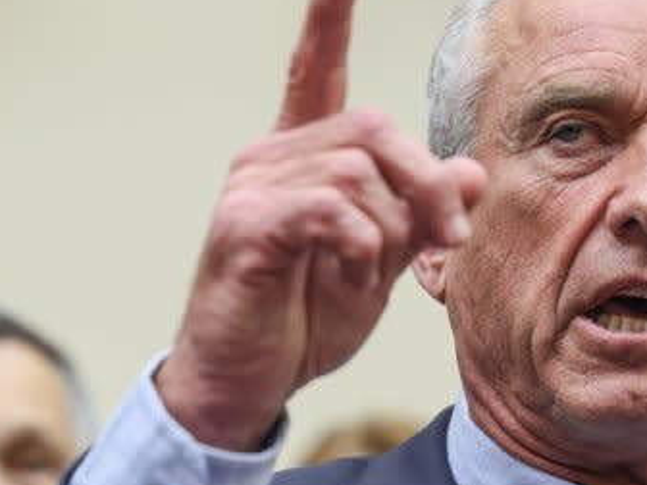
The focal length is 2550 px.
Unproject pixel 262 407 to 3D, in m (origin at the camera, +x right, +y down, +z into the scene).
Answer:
(-0.04, 0.12, 1.85)

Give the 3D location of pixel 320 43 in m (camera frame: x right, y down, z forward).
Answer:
(0.00, -0.15, 1.93)

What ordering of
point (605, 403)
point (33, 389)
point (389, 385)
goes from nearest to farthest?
point (605, 403) < point (33, 389) < point (389, 385)

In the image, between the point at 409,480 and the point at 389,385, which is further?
the point at 389,385

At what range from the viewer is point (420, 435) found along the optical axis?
2.68 m

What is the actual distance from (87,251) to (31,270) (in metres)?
0.14

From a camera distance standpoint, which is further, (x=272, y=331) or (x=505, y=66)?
(x=505, y=66)

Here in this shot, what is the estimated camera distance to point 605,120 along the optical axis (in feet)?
8.56

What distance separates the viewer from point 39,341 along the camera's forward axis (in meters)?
4.20

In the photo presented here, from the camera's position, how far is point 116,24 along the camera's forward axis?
5.99 m

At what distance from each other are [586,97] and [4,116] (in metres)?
3.45

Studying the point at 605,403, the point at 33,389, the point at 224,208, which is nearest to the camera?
the point at 224,208

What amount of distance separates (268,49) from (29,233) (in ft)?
2.40

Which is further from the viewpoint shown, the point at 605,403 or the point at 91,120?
the point at 91,120

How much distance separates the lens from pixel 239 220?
1829 mm

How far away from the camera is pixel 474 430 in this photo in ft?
8.63

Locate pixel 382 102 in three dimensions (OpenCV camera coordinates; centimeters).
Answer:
(14, -33, 597)

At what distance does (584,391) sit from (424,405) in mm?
3263

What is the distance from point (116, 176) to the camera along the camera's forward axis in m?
5.95

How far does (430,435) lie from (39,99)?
11.1 ft

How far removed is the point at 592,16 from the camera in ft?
8.75

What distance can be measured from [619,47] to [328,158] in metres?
0.88

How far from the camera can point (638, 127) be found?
2605 mm
